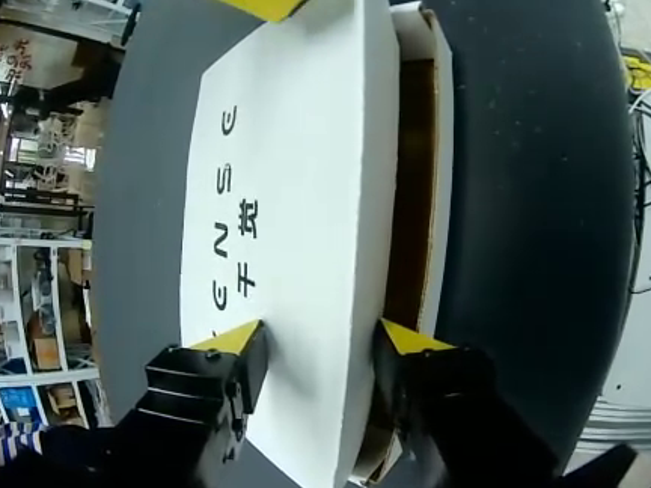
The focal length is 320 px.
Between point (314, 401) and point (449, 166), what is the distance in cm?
10.9

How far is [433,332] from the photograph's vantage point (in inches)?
5.28

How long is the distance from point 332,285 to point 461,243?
6.9 cm

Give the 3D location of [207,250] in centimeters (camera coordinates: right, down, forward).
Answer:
(-6.0, 0.4, 15.5)

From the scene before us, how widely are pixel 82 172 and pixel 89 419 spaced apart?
3.335 meters

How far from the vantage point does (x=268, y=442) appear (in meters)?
0.127

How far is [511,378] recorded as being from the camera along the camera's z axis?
0.116m

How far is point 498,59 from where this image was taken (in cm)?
11.5

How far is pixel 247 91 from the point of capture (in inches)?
5.06

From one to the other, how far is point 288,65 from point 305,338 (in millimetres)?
102

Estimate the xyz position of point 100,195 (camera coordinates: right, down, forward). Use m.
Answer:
(-0.426, -0.082, 0.487)

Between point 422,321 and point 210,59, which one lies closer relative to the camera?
point 422,321

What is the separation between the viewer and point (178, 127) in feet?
0.944

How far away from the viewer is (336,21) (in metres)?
0.090

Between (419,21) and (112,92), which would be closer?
(419,21)

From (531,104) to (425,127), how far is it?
5.2 centimetres

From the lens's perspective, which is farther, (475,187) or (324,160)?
(475,187)

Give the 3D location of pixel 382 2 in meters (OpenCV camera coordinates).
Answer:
(0.022, -0.089, 0.092)

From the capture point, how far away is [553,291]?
10.7 centimetres

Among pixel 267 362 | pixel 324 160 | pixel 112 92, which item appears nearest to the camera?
pixel 324 160

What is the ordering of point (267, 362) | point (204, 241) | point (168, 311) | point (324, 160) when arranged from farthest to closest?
point (168, 311), point (204, 241), point (267, 362), point (324, 160)

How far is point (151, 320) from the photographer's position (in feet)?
1.072

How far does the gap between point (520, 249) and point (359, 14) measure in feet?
0.362
